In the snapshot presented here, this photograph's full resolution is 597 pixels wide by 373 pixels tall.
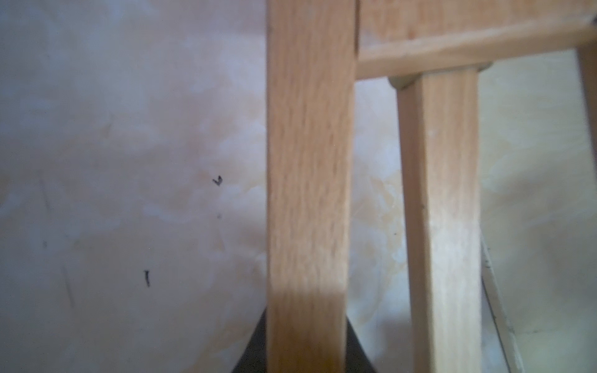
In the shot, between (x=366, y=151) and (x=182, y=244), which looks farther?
(x=366, y=151)

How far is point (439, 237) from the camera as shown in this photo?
0.06 meters

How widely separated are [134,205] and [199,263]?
3.6 centimetres

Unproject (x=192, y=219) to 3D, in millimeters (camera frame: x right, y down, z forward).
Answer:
(-50, 15, 96)

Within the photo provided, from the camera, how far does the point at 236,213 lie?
10.3 cm

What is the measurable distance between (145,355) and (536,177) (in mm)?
305

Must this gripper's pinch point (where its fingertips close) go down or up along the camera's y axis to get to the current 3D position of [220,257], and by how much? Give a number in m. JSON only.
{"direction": "up", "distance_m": 0.019}

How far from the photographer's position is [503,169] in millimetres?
178

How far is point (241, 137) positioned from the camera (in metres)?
0.11

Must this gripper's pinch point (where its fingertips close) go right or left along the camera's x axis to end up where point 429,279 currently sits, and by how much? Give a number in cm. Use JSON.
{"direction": "right", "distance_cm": 3.7}

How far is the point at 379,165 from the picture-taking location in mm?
136

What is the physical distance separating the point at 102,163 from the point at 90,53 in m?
0.05

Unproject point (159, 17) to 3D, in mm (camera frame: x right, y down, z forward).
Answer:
(-73, -79, 106)

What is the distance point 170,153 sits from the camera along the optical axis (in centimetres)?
9.8

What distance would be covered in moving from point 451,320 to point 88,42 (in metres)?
0.17

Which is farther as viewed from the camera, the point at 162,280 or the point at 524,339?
the point at 524,339

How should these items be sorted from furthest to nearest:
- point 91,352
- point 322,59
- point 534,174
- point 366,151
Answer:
point 534,174, point 366,151, point 91,352, point 322,59

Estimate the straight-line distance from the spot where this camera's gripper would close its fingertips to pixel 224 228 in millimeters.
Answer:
48

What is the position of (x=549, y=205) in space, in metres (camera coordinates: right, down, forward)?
(0.227, 0.018, 0.191)

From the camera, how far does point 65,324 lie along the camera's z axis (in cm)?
7.7

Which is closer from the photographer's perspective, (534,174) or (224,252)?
(224,252)

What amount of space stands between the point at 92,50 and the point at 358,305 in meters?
0.17

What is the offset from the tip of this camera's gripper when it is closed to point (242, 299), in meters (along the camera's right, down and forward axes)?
(-0.027, 0.000, 0.002)

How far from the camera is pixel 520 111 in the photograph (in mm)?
202

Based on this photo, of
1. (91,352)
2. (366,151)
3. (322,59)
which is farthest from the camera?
(366,151)

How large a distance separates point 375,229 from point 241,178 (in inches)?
3.27

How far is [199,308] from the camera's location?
0.09 m
